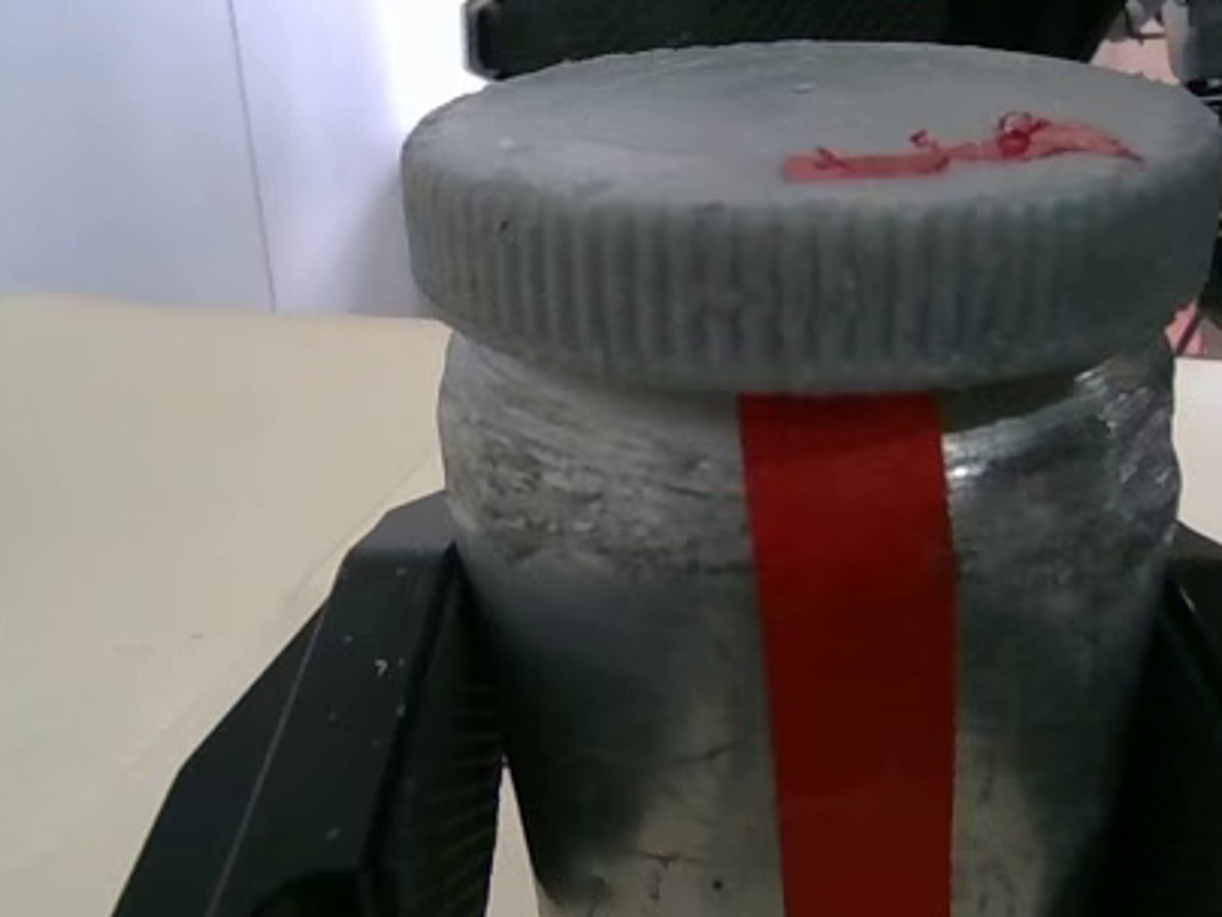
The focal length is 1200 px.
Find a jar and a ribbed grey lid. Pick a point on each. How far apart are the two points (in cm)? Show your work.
Jar: at (812, 470), depth ≈ 5.9 cm
Ribbed grey lid: at (603, 210), depth ≈ 5.8 cm
Offset across the image ≈ 1.6 cm
Depth offset = 5.9 − 5.8 = 0.1 cm
Total distance = √(offset across the image² + depth offset²) = √(1.6² + 0.1²) = 1.6 cm
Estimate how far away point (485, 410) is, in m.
0.066
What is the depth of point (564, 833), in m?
0.074
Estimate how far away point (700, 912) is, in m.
0.072
